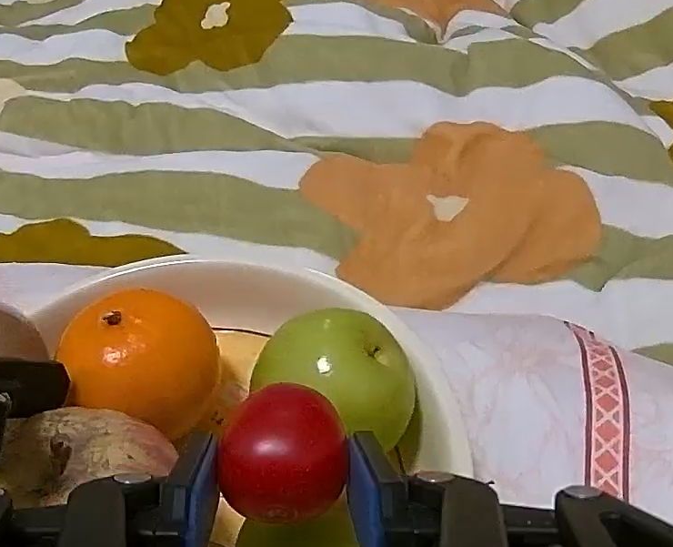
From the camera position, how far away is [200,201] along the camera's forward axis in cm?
64.0

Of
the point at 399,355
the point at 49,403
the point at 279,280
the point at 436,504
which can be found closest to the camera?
the point at 436,504

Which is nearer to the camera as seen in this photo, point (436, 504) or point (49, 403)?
point (436, 504)

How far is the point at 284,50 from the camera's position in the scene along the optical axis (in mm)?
777

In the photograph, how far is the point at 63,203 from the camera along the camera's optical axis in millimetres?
685

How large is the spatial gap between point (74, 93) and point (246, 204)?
37.0 centimetres

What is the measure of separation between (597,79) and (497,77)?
11.3 centimetres

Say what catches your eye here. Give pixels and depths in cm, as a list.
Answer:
- brownish fruit (95, 451): 17.1 cm

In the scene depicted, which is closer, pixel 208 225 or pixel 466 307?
pixel 466 307

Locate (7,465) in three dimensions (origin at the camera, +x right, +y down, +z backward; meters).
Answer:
(-0.093, 0.055, -0.171)

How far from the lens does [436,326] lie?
0.970ft

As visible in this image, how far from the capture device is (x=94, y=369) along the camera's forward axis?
21.8 centimetres

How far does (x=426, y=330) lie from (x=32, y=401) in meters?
0.17

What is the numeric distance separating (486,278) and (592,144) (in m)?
0.20

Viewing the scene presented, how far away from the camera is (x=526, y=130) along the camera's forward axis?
2.201 ft

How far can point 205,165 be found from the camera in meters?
0.68

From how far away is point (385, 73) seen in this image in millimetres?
729

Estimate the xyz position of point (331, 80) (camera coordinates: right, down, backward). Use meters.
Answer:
(-0.003, -0.215, -0.739)
